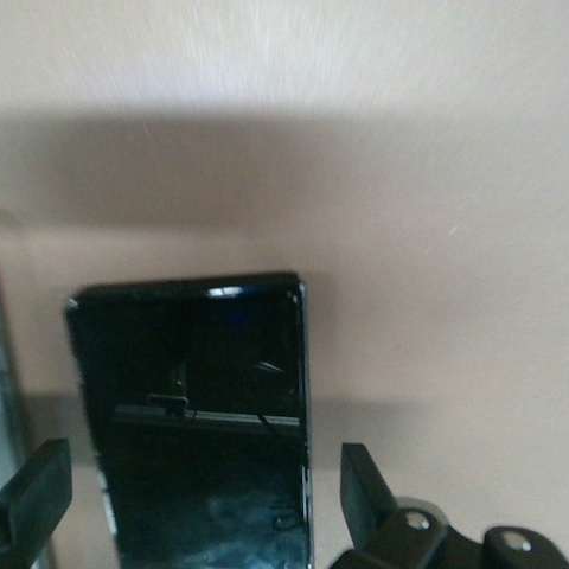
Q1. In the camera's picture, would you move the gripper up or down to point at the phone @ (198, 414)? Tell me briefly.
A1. In this camera frame, the fingers aim at the phone @ (198, 414) once they move up.

